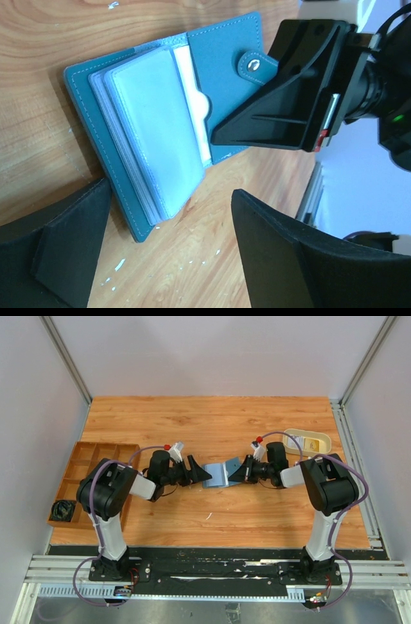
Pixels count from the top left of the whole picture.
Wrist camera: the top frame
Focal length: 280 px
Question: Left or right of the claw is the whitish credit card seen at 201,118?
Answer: right

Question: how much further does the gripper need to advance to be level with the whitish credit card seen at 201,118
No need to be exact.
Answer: 7 centimeters

